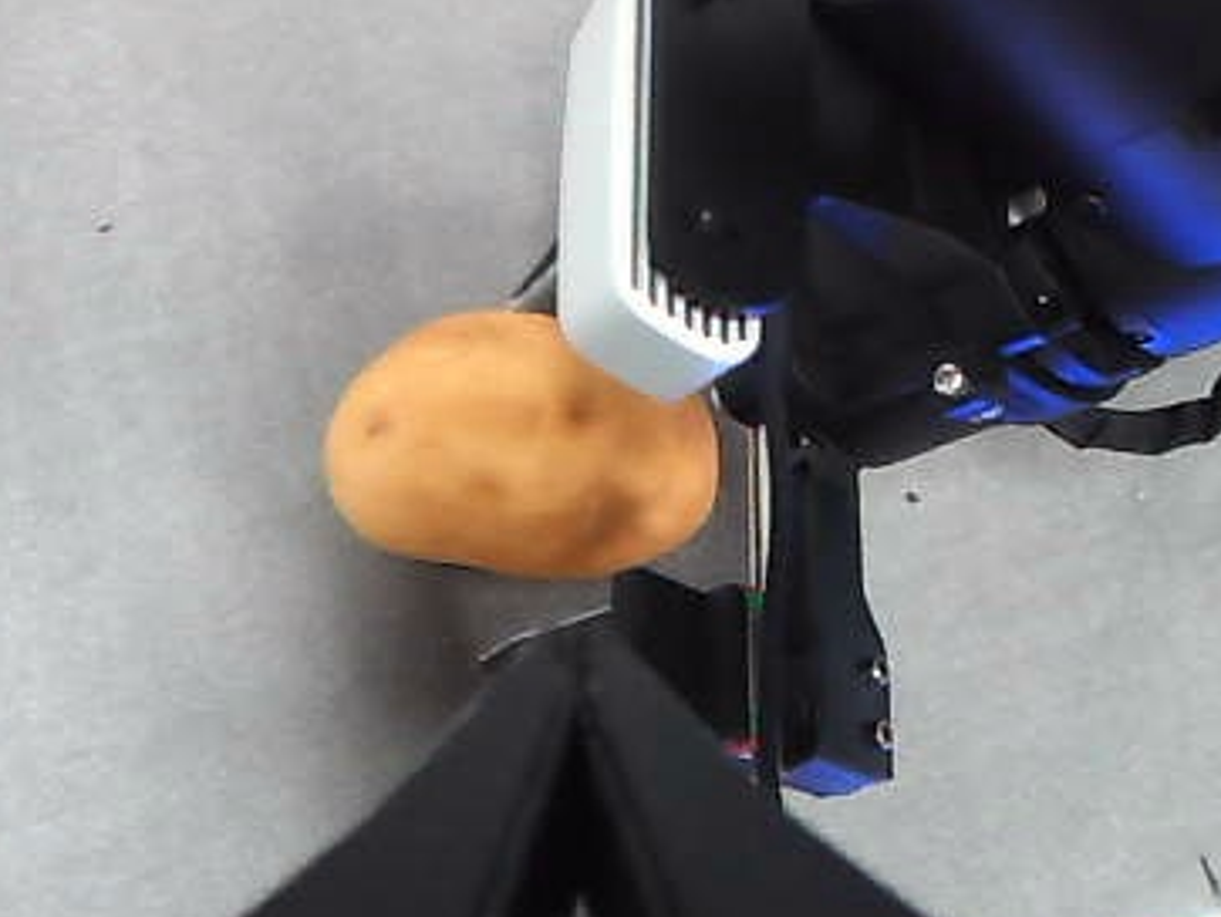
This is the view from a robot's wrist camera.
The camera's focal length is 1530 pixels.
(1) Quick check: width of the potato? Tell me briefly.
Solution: Probably around 5.5 centimeters.
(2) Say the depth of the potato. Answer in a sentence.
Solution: The camera is 30.0 centimeters from the potato.
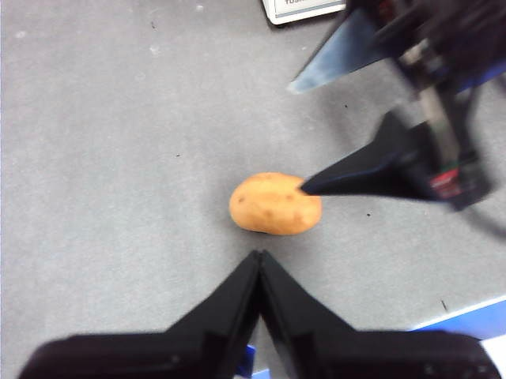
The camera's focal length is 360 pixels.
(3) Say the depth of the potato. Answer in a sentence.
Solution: The camera is 32.0 centimeters from the potato.
